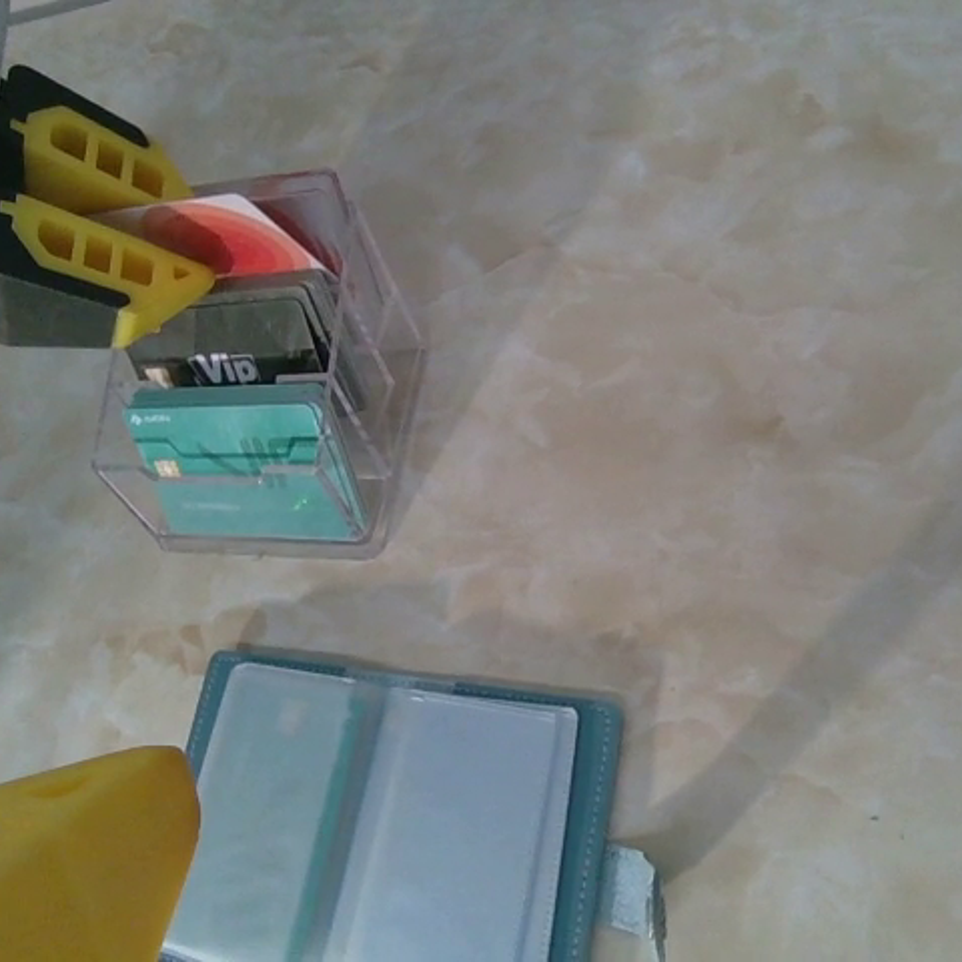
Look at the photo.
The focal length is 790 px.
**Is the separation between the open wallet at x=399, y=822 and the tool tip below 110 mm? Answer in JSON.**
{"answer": false}

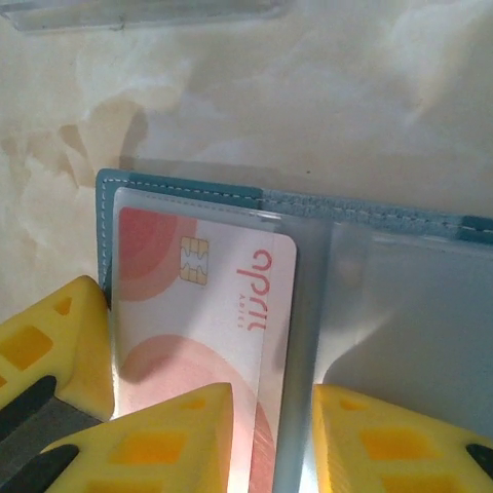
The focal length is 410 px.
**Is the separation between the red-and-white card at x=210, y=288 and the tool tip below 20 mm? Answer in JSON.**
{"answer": false}

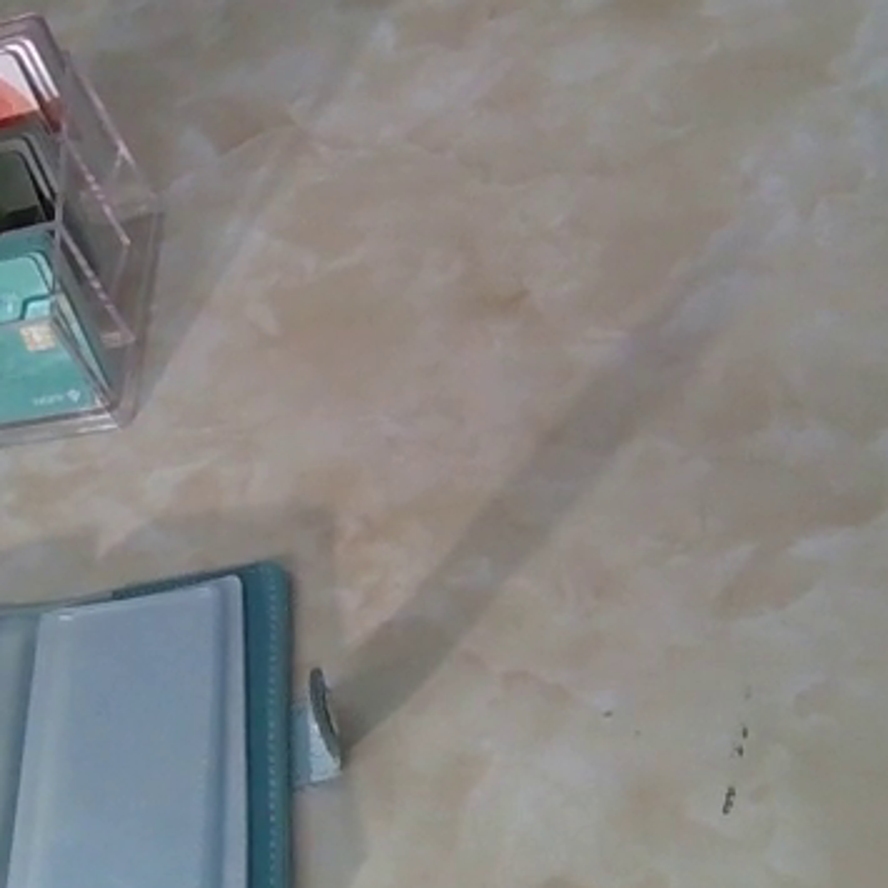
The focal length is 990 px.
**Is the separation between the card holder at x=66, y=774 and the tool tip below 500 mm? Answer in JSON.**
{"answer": true}

